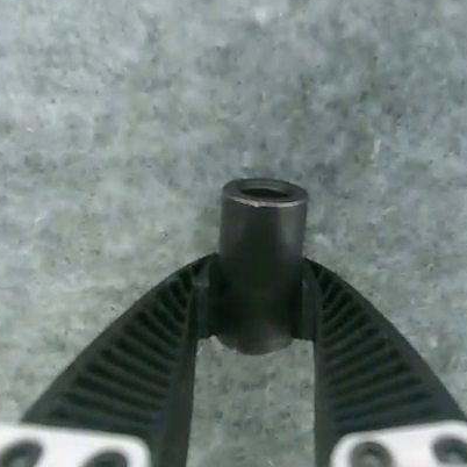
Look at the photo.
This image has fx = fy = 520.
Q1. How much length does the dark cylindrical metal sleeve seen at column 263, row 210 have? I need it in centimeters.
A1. 3.9

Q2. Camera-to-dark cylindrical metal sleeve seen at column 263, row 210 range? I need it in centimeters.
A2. 10.9

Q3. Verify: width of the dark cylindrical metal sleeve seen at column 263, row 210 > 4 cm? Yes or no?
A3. No.

